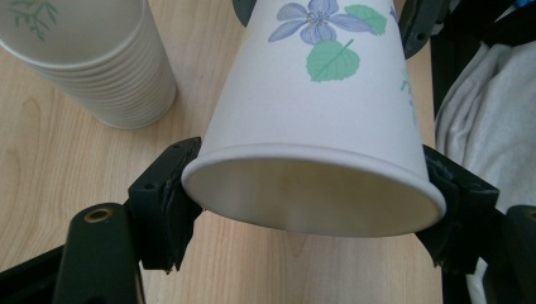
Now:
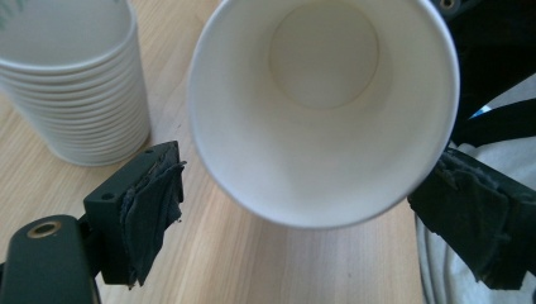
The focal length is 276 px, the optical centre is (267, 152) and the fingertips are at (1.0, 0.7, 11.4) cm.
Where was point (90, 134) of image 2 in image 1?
[128, 106]
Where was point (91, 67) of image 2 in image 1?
[117, 55]
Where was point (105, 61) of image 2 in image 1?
[128, 46]
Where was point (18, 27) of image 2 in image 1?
[55, 37]
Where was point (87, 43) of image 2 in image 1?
[112, 35]
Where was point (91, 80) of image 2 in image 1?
[121, 65]
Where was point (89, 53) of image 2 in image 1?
[115, 44]
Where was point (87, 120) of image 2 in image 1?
[124, 96]
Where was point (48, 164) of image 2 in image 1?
[101, 131]
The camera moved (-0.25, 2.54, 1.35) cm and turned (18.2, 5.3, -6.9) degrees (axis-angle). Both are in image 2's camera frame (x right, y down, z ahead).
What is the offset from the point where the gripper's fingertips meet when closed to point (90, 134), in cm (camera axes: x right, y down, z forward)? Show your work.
Match in image 1: (128, 106)
Lens distortion: small
Corrected for the turn = (128, 106) rotated by (-18.2, -5.3, 6.9) degrees = (98, 175)
Shift in y = 175 - 134 = 41 px
Pixels from centre = 175 - 152 = 23 px
Depth = (focal length × move down - pixels from centre × move ahead) / shift = (276 × 2.54 - 23 × 1.35) / 41 = (701.04 - 31.05) / 41 = 669.99 / 41 = 16.3 cm
Right of the camera ≈ -10.6 cm
Down from the camera ≈ -1.0 cm
From the fingertips = (right, down, depth) - fingertips = (-10.6, -1.0, 16.3) - (1.0, 0.7, 11.4) = (-11.6, -1.7, 4.9) cm
Between the fingers? no
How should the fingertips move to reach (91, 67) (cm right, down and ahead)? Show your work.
Match in image 1: (117, 55)
Lens distortion: small
Corrected for the turn = (117, 55) rotated by (-18.2, -5.3, 6.9) degrees = (102, 125)
Shift in y = 125 - 67 = 58 px
Pixels from centre = 125 - 152 = -27 px
Depth = (focal length × move down - pixels from centre × move ahead) / shift = (276 × 2.54 - (-27) × 1.35) / 58 = (701.04 - (-36.45)) / 58 = 737.49 / 58 = 12.7 cm
Right of the camera = (x - centre x) × depth / focal length = (91 - 267) × 12.7 / 276 = -8.1 cm
Down from the camera = (y - centre y) × depth / focal length = (67 - 152) × 12.7 / 276 = -3.9 cm
From the fingertips = (right, down, depth) - fingertips = (-8.1, -3.9, 12.7) - (1.0, 0.7, 11.4) = (-9.1, -4.6, 1.3) cm
Between the fingers? no
